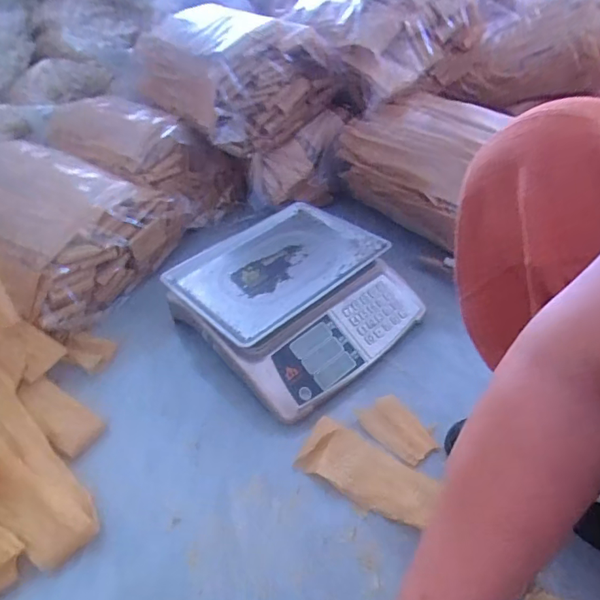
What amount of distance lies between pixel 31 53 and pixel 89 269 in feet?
2.47

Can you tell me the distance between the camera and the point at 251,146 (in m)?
1.00

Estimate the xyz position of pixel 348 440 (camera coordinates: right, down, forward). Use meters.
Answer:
(0.068, 0.198, 0.667)

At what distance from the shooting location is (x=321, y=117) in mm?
1029

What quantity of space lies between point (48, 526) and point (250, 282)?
44.4 cm

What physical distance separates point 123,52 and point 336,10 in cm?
61.4

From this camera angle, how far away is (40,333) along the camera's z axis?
808 mm

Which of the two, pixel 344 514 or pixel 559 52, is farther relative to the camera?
pixel 559 52

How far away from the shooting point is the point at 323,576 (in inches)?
21.53

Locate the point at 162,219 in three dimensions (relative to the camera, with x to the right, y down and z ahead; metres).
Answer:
(-0.279, -0.163, 0.958)

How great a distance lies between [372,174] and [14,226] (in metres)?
0.69

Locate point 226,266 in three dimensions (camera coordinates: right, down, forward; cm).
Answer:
(-13.2, -5.9, 84.4)

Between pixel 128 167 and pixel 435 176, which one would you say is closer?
pixel 435 176

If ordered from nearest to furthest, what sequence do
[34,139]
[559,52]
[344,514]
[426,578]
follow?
[426,578]
[344,514]
[559,52]
[34,139]

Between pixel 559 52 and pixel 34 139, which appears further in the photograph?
pixel 34 139

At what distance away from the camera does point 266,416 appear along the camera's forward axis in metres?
0.70

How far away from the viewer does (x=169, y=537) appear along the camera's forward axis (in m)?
0.59

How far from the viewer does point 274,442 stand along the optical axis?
685mm

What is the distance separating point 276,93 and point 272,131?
0.07m

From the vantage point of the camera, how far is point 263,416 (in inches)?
27.89

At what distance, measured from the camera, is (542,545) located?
285 mm

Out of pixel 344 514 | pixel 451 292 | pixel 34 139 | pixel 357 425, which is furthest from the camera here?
pixel 34 139

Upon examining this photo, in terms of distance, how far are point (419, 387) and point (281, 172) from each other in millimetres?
562
